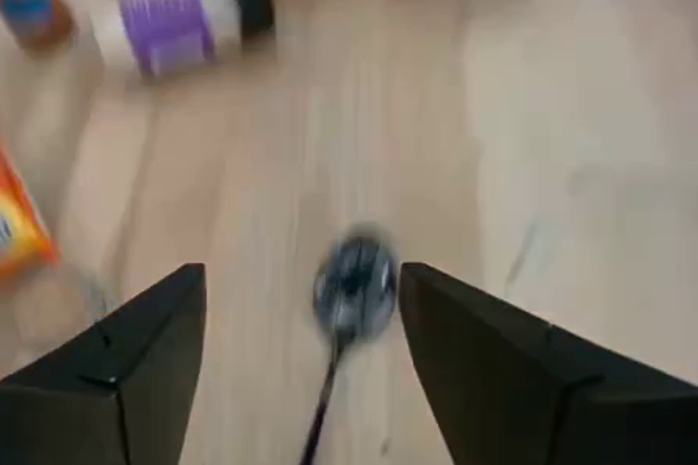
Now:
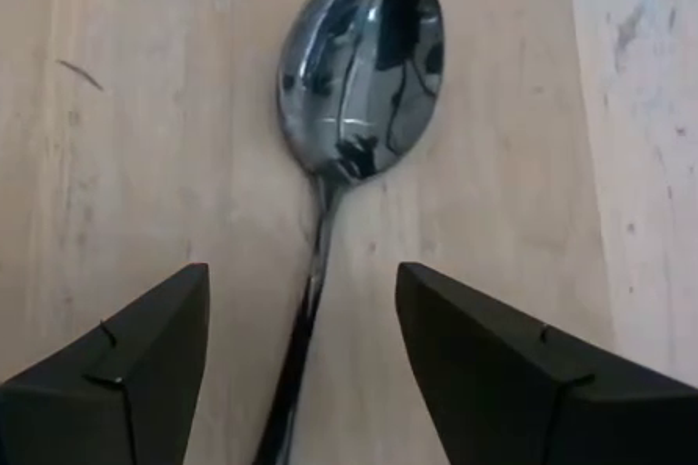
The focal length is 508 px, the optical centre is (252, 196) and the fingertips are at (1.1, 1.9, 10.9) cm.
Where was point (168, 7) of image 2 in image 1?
[266, 249]
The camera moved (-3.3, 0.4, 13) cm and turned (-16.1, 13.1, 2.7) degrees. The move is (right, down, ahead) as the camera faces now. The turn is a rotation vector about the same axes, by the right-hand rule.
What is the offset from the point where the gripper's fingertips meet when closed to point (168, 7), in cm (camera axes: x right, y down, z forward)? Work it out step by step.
Match in image 1: (266, 249)
Lens distortion: small
With the camera's turn undone = (266, 249) rotated by (16.1, -13.1, -2.7) degrees = (146, 106)
Disparity in y = 106 - 7 = 99 px
Pixels from centre = 106 - 196 = -90 px
Depth = (focal length × move down - pixels from centre × move ahead) / disparity = (508 × 0.4 - (-90) × 13) / 99 = (203.2 - (-1170)) / 99 = 1373.2 / 99 = 13.9 cm
Right of the camera = (x - centre x) × depth / focal length = (168 - 252) × 13.9 / 508 = -2.3 cm
Down from the camera = (y - centre y) × depth / focal length = (7 - 196) × 13.9 / 508 = -5.2 cm
Offset = (right, down, depth) - fingertips = (-2.3, -5.2, 13.9) - (1.1, 1.9, 10.9) = (-3.4, -7.1, 3.0) cm
Would the fingertips close on that exact spot? no
